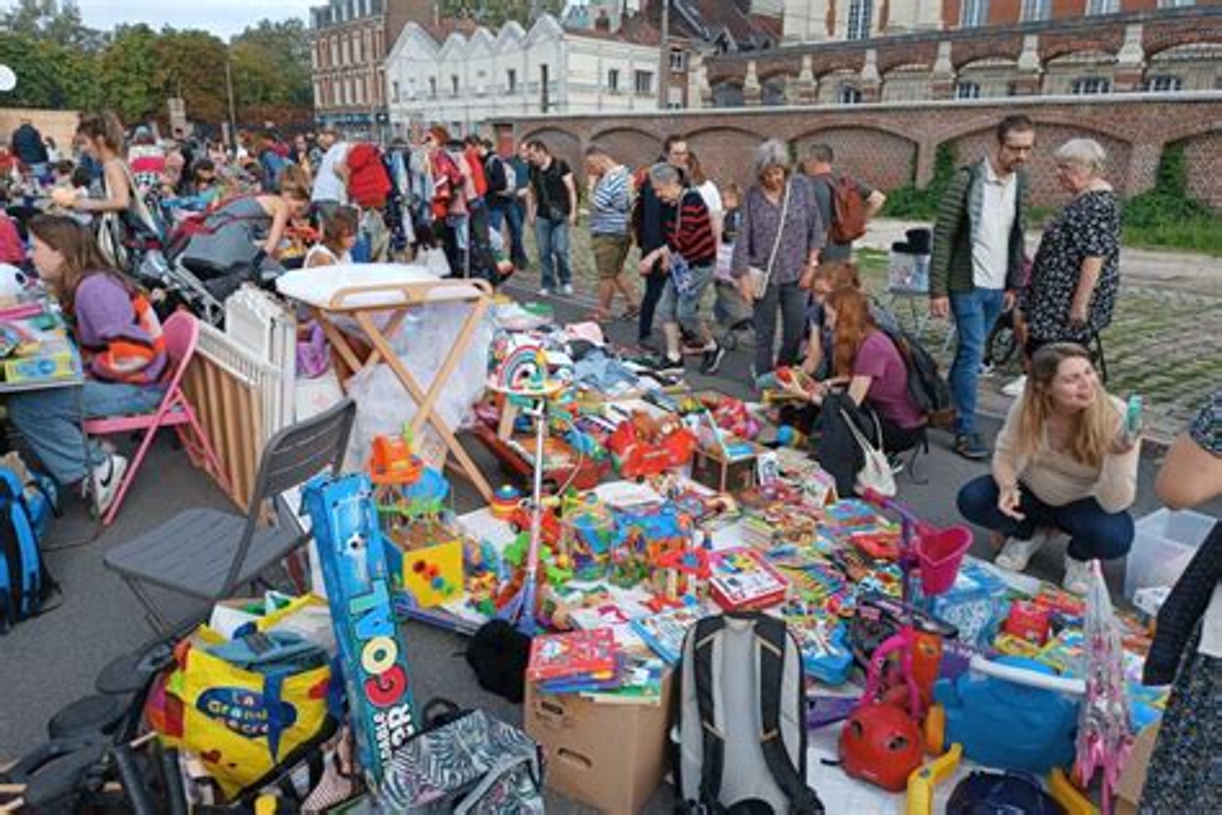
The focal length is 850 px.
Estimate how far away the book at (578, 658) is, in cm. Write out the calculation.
Opposite edges: (529, 654), (617, 653)
Real span: about 26.0 cm
Span in the image = sqrt((617 - 529)^2 + (654 - 653)^2) = 88 px
Distance from the camera = focal length * real span / span in the image = 850 * 26.0 / 88 = 251.1 cm
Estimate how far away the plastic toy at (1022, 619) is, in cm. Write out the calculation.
Opposite edges: (1007, 613), (1050, 629)
Real span: about 16.8 cm
Span in the image = sqrt((1050 - 1007)^2 + (629 - 613)^2) = 46 px
Distance from the camera = focal length * real span / span in the image = 850 * 16.8 / 46 = 310.4 cm
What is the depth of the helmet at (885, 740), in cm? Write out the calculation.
Opposite edges: (885, 701), (885, 790)
Real span: about 25.8 cm
Span in the image = 790 - 701 = 89 px
Distance from the camera = focal length * real span / span in the image = 850 * 25.8 / 89 = 246.4 cm
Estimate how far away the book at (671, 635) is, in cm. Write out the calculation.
Opposite edges: (631, 619), (699, 619)
Real span: about 23.2 cm
Span in the image = 699 - 631 = 68 px
Distance from the camera = focal length * real span / span in the image = 850 * 23.2 / 68 = 290.0 cm
